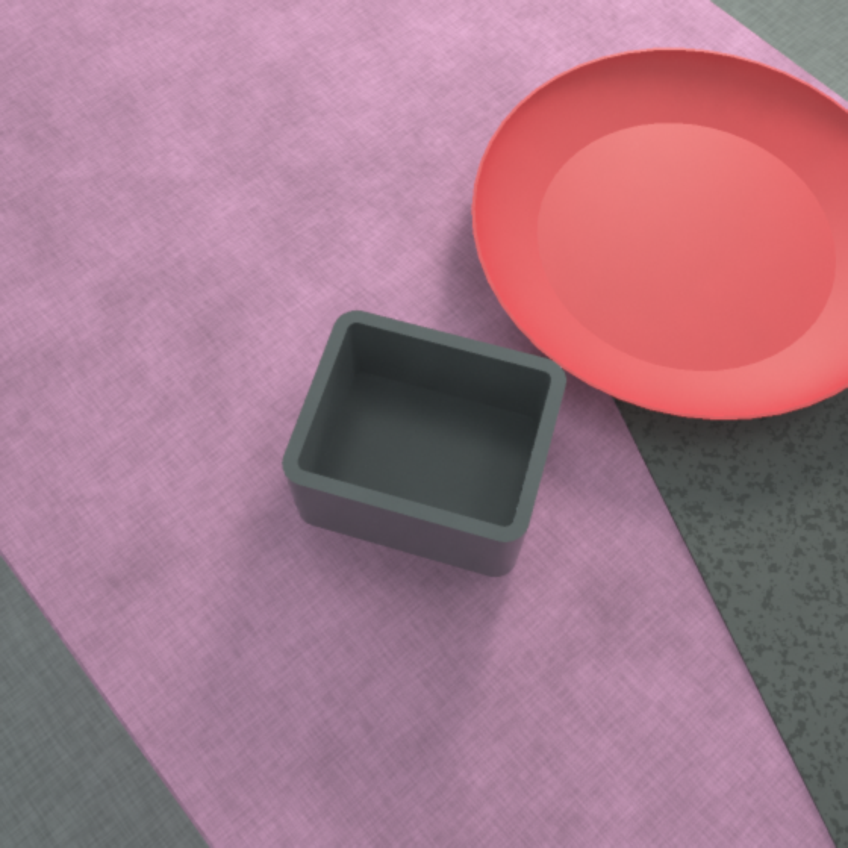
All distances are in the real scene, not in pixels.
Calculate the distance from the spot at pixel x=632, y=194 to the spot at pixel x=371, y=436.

approximately 9.2in

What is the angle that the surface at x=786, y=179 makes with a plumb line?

approximately 90°

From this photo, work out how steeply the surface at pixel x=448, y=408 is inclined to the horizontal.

approximately 0°

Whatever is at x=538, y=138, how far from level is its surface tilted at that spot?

approximately 27°

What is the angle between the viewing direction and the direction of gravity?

approximately 24°

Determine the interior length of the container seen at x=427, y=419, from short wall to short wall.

approximately 4.3in

